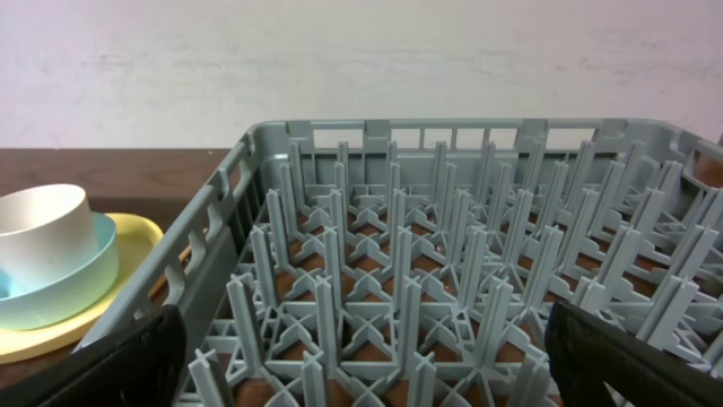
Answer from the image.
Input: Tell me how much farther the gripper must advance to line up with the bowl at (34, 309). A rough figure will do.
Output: 15 cm
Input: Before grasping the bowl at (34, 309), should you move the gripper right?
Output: No
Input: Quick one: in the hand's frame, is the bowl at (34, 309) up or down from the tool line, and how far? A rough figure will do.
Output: Down: 12 cm
